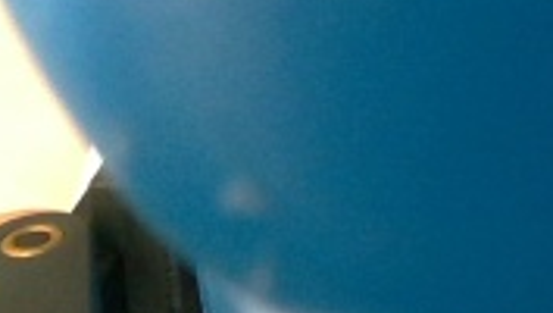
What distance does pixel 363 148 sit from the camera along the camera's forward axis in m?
0.053

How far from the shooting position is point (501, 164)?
0.051 meters

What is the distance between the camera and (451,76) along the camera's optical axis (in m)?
0.047

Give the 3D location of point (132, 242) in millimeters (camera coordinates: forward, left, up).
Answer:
(93, 19, -11)

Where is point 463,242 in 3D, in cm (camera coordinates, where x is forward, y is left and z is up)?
(5.7, -1.6, -0.7)

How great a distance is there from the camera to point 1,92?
773mm

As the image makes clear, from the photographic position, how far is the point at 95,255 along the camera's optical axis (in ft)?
0.286

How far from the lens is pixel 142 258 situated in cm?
9.4

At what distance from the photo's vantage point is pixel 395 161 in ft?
0.174

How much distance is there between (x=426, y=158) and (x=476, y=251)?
11 millimetres

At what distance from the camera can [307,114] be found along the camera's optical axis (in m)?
0.052

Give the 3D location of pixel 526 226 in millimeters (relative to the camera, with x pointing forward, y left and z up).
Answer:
(54, -20, -6)

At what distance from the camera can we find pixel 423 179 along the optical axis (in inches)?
2.10
